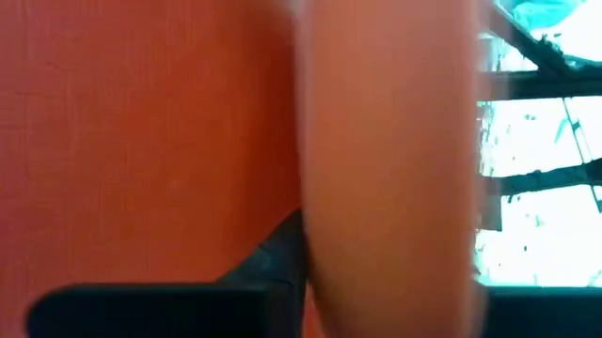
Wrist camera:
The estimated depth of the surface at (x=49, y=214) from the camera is eight centimetres.
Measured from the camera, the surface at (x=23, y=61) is seven centimetres away.
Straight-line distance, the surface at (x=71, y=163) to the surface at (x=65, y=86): two centimetres.
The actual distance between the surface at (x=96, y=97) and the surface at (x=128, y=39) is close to two centimetres.
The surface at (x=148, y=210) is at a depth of ten centimetres.
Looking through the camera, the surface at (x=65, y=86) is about eight centimetres away.
